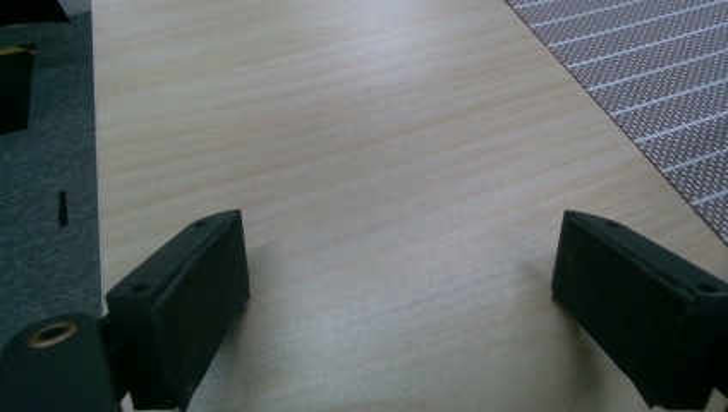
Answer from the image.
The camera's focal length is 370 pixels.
<question>Tell me whether the point at (416,31) is closer to the camera than the point at (593,134). (yes/no)</question>
<answer>No.</answer>
<question>Tell me the distance from the viewpoint to the point at (581,289). Answer in a sentence.</question>
<answer>The depth of the point at (581,289) is 8.0 cm.</answer>
<question>how much behind the point at (382,172) is the point at (574,66)
Answer in a sentence.</question>
<answer>The depth of the point at (574,66) exceeds that of the point at (382,172) by 2.4 cm.</answer>
<question>how far away is the striped placemat at (653,95) from the camera in this shot
Answer in a sentence.</question>
<answer>The striped placemat at (653,95) appears at a camera distance of 13.6 cm.</answer>
<question>Straight-line distance, the striped placemat at (653,95) to the point at (581,289)? Answer in a sentence.</question>
<answer>The striped placemat at (653,95) and the point at (581,289) are 10.1 cm apart.</answer>
<question>Along the viewing direction, how far away is the point at (370,304)? Answer in a sentence.</question>
<answer>The point at (370,304) appears at a camera distance of 10.0 cm.</answer>
<question>Tell me the distance between the camera and the point at (14,93). Answer in a sentence.</question>
<answer>The distance from the camera to the point at (14,93) comes out to 107.0 cm.</answer>
